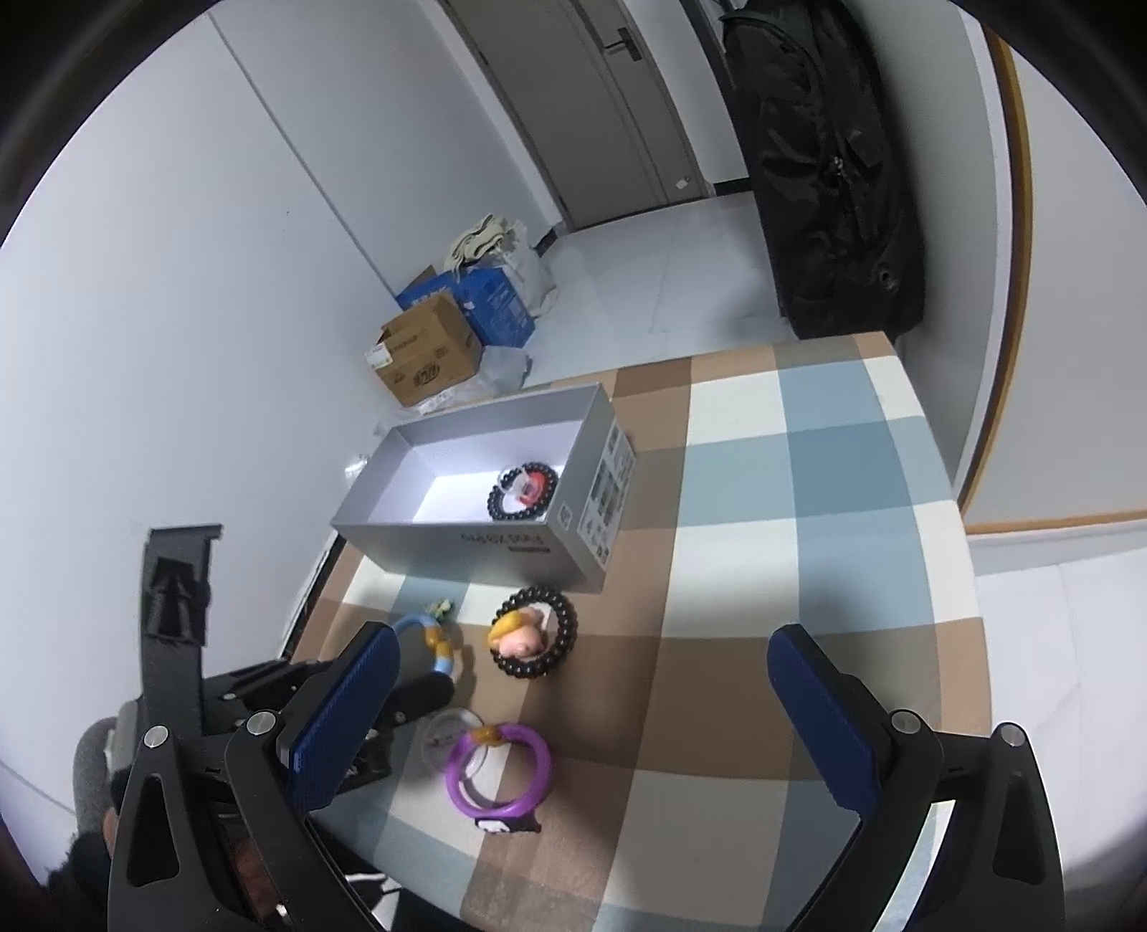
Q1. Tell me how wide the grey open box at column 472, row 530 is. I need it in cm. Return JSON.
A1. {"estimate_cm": 11.4}

